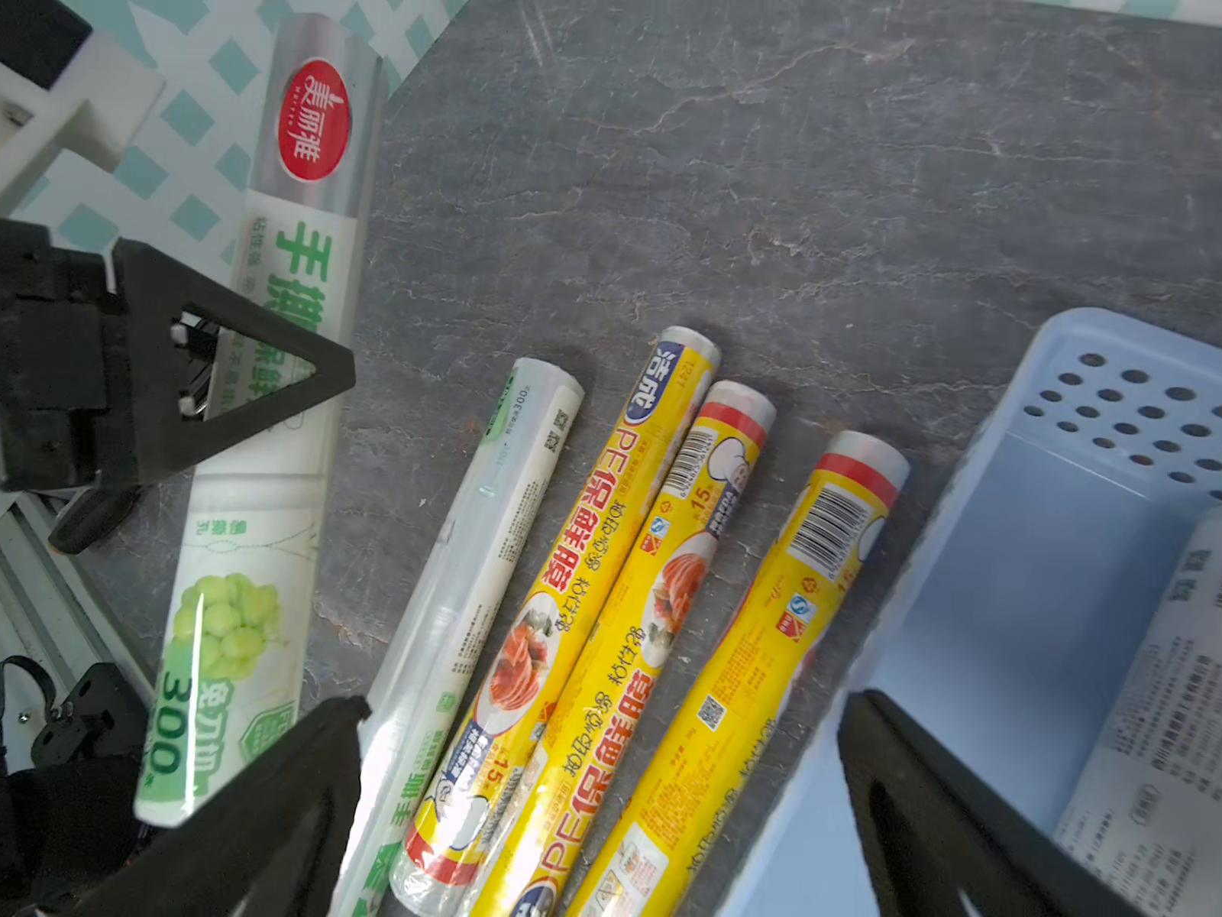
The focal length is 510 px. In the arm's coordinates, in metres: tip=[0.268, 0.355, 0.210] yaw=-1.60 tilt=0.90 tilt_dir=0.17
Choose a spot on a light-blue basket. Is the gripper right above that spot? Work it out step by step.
Light-blue basket: at (1139, 425)
Going straight down, the gripper lands at: (685, 708)
Gap right in the picture ≈ 0.204 m
Gap up in the picture ≈ 0.107 m
Picture right, in the arm's axes = (cos(yaw), sin(yaw)) = (cos(-1.60), sin(-1.60)) = (-0.029, -1.000)
Picture up, in the arm's axes = (-sin(yaw), cos(yaw)) = (1.000, -0.029)
Move = gap right × picture right + gap up × picture up = 0.204 × (-0.029, -1.000) + 0.107 × (1.000, -0.029) = (0.101, -0.207) m
Target = tip + move = (0.268, 0.355) + (0.101, -0.207) = (0.369, 0.148) m
Length of the move = √(0.101² + (-0.207)²) = 0.230 m
Lined up (within 0.02 m)? 0.230 ≥ 0.02, so no
